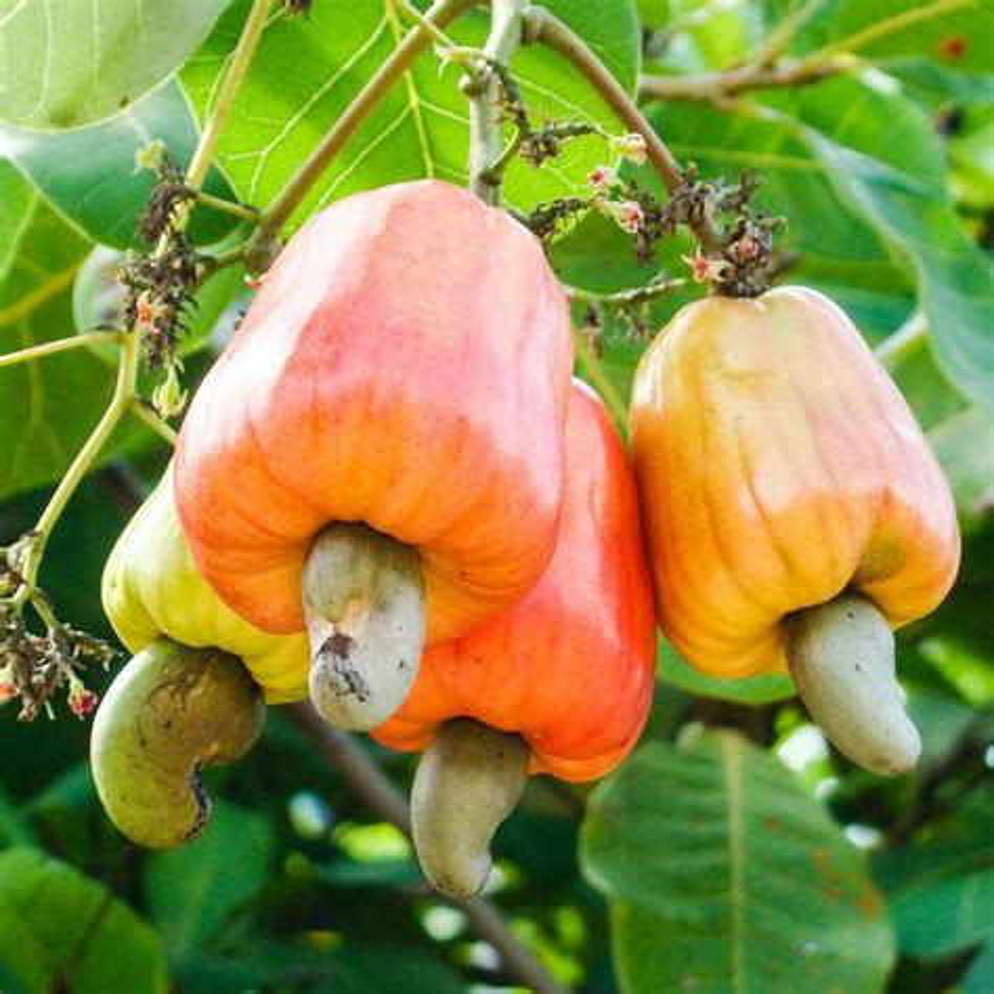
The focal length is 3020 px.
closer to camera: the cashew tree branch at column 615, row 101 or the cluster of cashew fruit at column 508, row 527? The cluster of cashew fruit
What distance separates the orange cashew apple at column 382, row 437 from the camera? 46.1 centimetres
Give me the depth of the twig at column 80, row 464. 53.8 centimetres
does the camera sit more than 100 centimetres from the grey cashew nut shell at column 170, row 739 No
